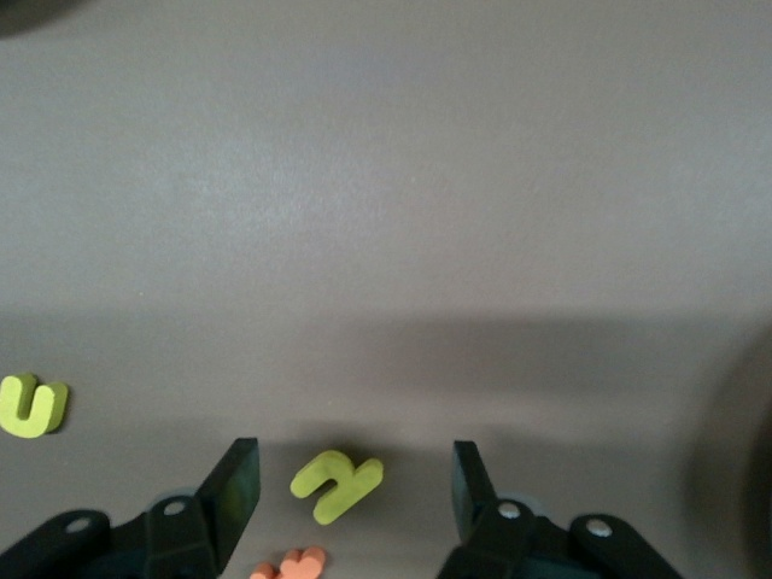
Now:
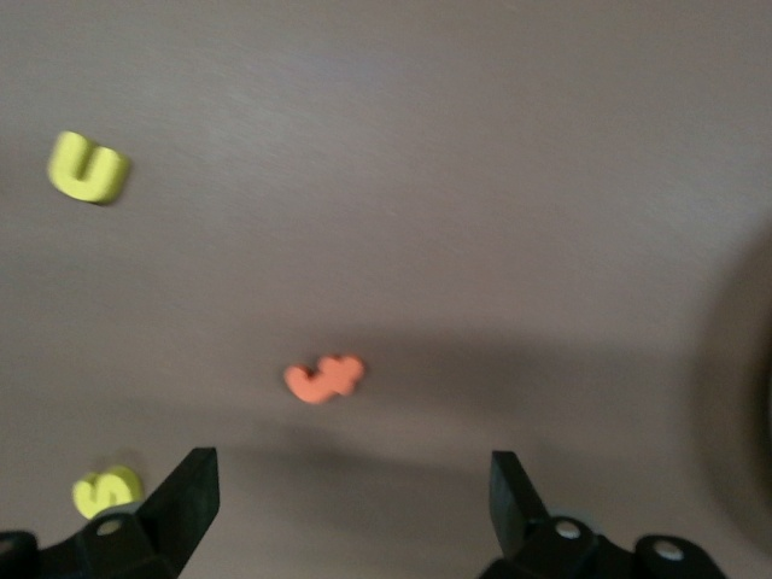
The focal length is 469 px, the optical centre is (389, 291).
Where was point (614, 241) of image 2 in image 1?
[566, 398]
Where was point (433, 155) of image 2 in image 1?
[360, 339]
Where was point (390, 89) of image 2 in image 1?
[306, 282]
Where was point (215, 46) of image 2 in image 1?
[133, 268]
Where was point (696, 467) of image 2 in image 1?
out of view
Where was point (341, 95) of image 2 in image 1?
[260, 295]
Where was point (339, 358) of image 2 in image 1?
[299, 557]
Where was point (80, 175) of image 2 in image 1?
[25, 413]
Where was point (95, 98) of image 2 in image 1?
[32, 334]
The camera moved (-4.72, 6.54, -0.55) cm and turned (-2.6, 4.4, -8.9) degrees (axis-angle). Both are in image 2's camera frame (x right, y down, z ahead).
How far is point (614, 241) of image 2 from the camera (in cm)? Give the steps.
In image 1: (566, 398)
Lens distortion: small
With the camera's turn undone = (566, 398) rotated by (2.6, -4.4, 8.9) degrees = (508, 396)
Disparity in y = 396 - 241 = 155 px
Pixels from centre = 396 - 291 = 105 px
Depth = (focal length · move down - pixels from centre · move ahead) / disparity = (469 · 6.54 - 105 · (-0.55)) / 155 = (3067.26 - (-57.75)) / 155 = 3125.01 / 155 = 20.2 cm
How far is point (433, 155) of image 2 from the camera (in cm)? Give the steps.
In image 1: (360, 339)
Lens distortion: small
With the camera's turn undone = (360, 339) rotated by (2.6, -4.4, 8.9) degrees = (318, 310)
Disparity in y = 310 - 155 = 155 px
Pixels from centre = 310 - 291 = 19 px
Depth = (focal length · move down - pixels from centre · move ahead) / disparity = (469 · 6.54 - 19 · (-0.55)) / 155 = (3067.26 - (-10.45)) / 155 = 3077.71 / 155 = 19.9 cm
